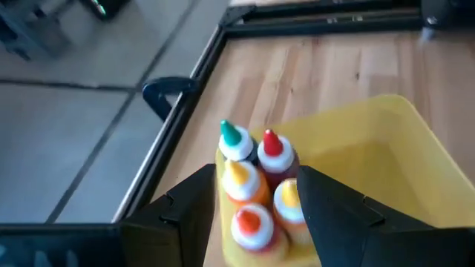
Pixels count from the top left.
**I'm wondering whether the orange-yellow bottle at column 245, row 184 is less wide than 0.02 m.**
no

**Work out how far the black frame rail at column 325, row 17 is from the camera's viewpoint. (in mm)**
approx. 388 mm

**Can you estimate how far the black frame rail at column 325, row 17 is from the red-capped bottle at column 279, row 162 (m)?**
approx. 0.317 m

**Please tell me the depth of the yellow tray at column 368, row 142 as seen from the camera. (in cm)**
approx. 27.0 cm

